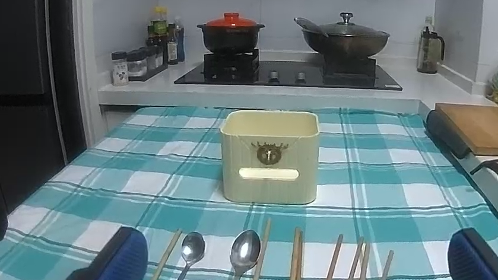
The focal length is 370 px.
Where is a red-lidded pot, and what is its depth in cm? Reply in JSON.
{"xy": [228, 35], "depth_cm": 125.1}
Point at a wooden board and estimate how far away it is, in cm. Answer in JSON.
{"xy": [488, 129], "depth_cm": 74.0}
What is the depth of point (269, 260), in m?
0.47
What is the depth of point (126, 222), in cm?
52.3
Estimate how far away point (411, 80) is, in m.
1.31
